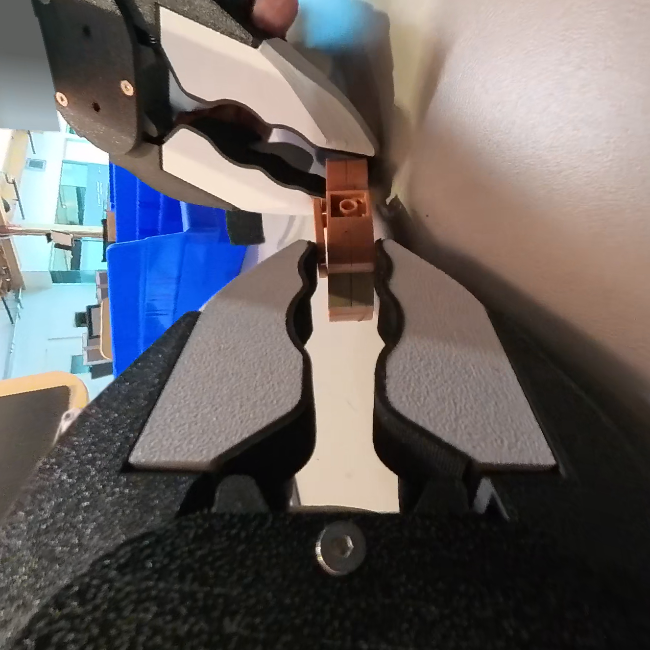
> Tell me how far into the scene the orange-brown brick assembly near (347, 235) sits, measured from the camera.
13.1 cm
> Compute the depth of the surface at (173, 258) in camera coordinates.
31.4 cm
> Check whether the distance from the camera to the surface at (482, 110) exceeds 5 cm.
Yes
